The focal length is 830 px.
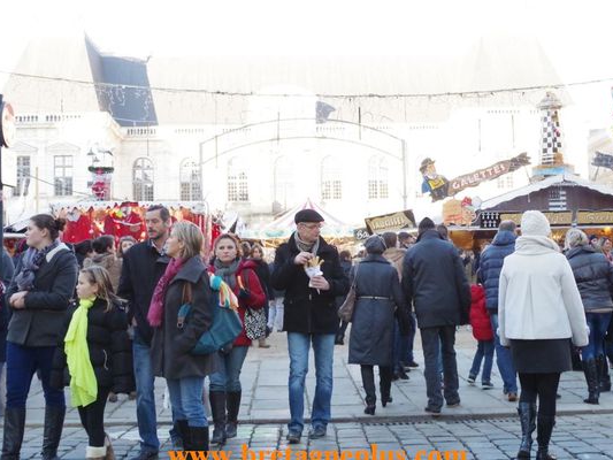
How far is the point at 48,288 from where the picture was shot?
6102mm

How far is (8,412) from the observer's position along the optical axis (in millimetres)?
5914

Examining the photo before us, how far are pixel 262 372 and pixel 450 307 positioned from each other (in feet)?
11.8

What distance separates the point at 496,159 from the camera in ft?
175

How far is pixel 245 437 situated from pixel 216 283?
6.54 feet

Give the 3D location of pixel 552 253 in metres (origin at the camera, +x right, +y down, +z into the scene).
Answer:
(1.73, 0.17, 5.83)

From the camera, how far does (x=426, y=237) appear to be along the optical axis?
27.1 feet

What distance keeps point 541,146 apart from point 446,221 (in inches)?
158

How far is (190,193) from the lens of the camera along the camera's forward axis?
5809cm

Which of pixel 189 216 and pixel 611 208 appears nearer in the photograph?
pixel 189 216

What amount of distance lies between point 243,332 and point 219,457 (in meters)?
1.22

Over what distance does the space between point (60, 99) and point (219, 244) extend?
50994mm

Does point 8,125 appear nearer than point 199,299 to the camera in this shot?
No

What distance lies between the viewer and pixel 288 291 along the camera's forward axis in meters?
6.71

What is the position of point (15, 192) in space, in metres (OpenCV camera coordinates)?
(-18.63, -2.39, 53.65)

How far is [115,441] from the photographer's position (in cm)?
682

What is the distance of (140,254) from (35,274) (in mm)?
809

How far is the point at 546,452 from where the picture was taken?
5.64 m

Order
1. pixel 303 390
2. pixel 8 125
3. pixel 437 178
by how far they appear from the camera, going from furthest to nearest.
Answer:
pixel 437 178, pixel 8 125, pixel 303 390

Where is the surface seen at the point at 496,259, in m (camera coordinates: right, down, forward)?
(1.94, 0.30, 8.49)

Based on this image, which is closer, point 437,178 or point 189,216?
point 189,216

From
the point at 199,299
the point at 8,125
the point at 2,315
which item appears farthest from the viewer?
the point at 8,125

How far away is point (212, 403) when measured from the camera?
6.54m
